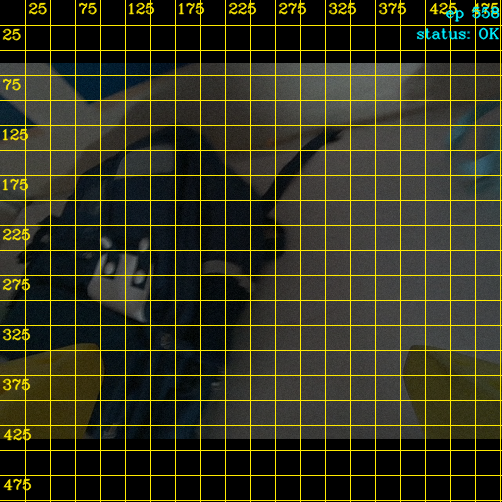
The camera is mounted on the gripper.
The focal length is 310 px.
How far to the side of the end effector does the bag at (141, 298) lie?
Left: 109 mm
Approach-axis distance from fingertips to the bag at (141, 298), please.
179 mm
